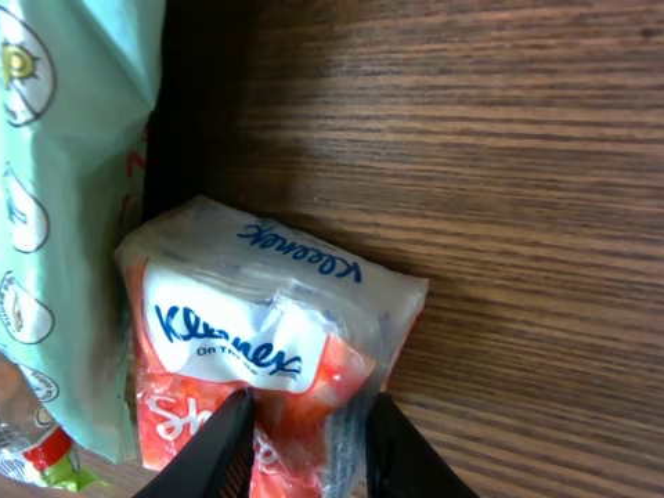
What's the distance from my viewpoint to the surface at 299,448? Reply in plain English.
Answer: 8.5 cm, roughly.
What's the distance from my viewpoint to the surface at 536,181? Reply in plain English.
Answer: 7.5 cm, roughly.
What's the distance from my viewpoint to the surface at 371,374? Reply in plain English.
Answer: 7.8 cm, roughly.
What's the distance from my viewpoint to the surface at 472,187? Reply in plain English.
Answer: 7.9 cm, roughly.
